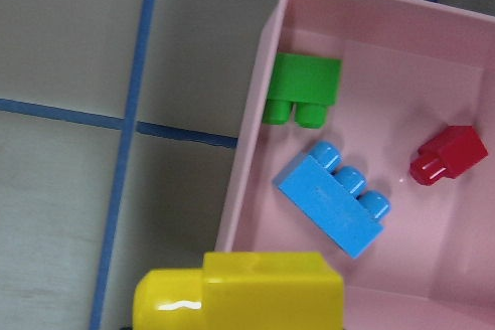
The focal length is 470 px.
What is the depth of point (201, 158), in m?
0.420
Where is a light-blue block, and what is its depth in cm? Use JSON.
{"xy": [324, 193], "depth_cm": 39.6}
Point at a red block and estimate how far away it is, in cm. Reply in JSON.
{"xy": [456, 148], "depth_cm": 39.8}
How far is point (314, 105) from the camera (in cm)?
38.8
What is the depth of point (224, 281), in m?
0.125
